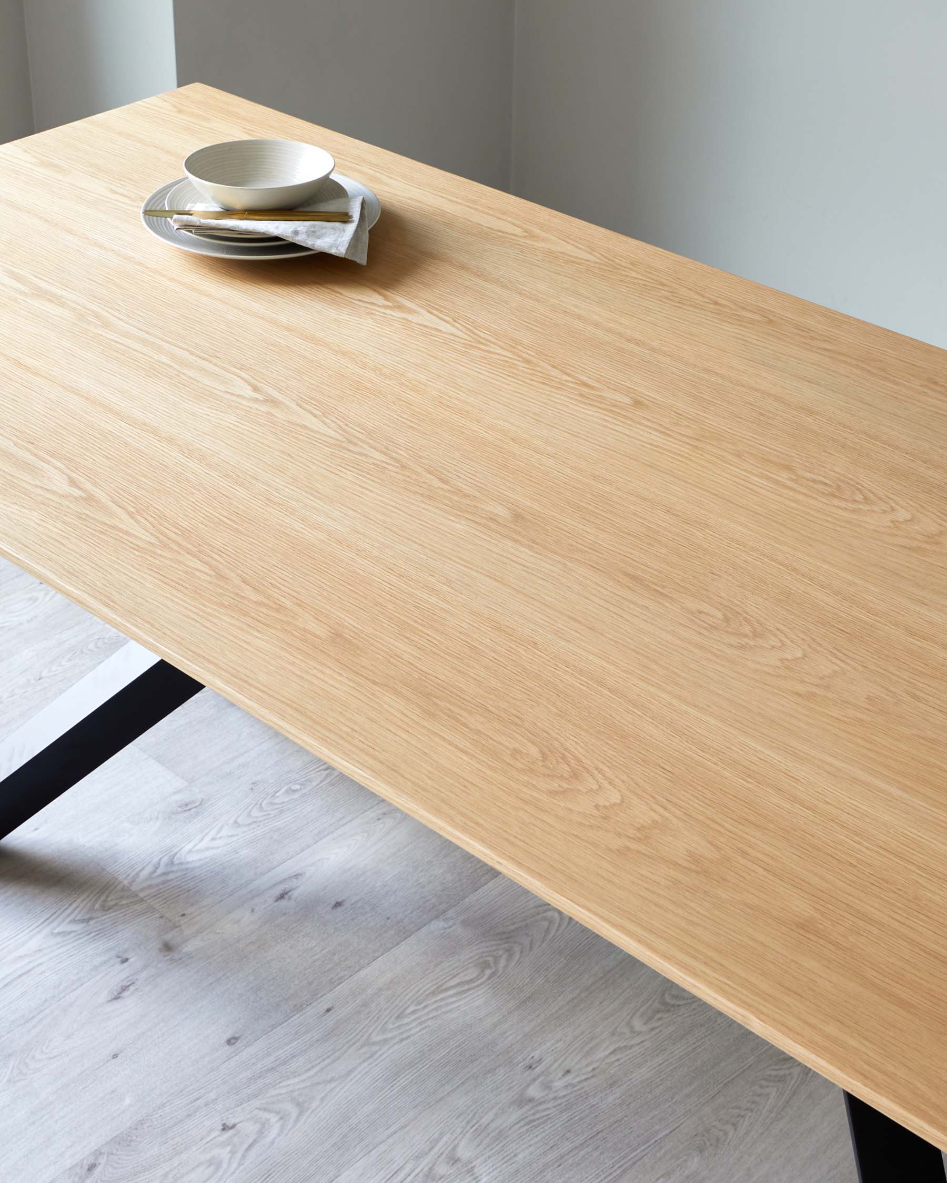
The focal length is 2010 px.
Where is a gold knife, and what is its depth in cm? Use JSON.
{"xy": [253, 214], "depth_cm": 227.5}
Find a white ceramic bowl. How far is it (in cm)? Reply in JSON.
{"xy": [259, 173], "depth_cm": 236.6}
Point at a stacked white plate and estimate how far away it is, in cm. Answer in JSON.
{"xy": [243, 239], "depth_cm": 226.9}
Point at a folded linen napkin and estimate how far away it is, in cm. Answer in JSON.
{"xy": [302, 232], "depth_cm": 224.2}
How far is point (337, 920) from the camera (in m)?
2.557
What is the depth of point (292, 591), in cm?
183.3
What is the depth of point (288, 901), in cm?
258.0
